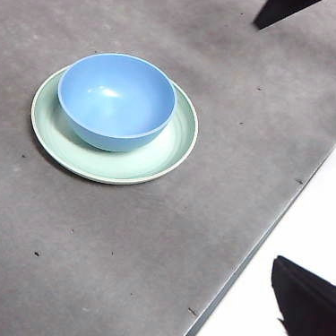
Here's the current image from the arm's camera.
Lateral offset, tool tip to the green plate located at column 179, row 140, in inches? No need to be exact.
right by 3 in
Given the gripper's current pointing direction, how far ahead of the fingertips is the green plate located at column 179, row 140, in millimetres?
376 mm
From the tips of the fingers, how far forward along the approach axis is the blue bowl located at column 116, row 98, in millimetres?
418 mm
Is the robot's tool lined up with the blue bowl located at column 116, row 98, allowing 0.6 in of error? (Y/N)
N
